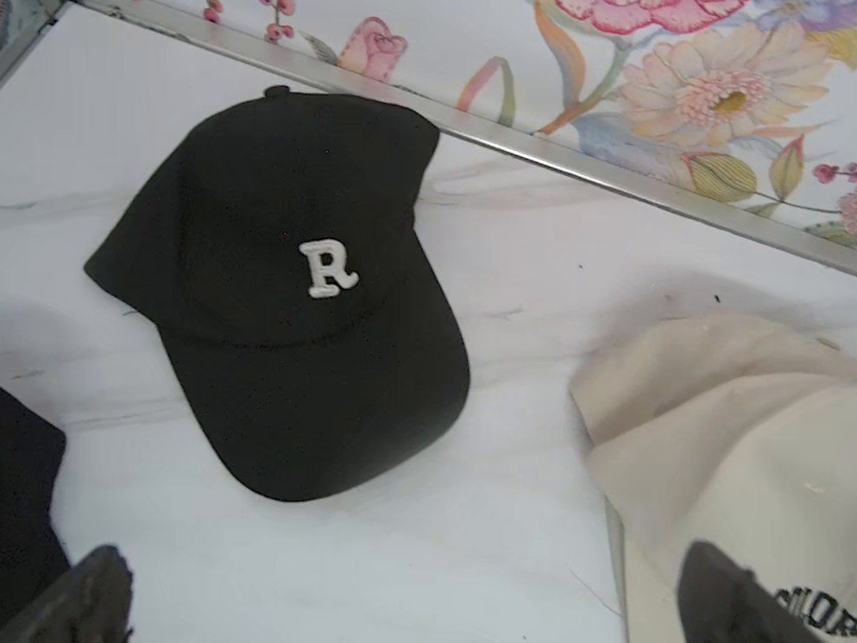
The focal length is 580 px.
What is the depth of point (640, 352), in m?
0.362
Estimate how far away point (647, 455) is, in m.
0.323
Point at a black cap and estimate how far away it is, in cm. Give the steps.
Pixel: (263, 250)
Edges: (204, 121), (433, 439)
Size in the image = √((433 − 204)² + (439 − 121)²) = 392 px
Real size ≈ 21.3 cm
Depth = focal length × real size ÷ size in the image = 580 × 21.3 ÷ 392 = 31.5 cm
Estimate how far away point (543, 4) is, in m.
0.420
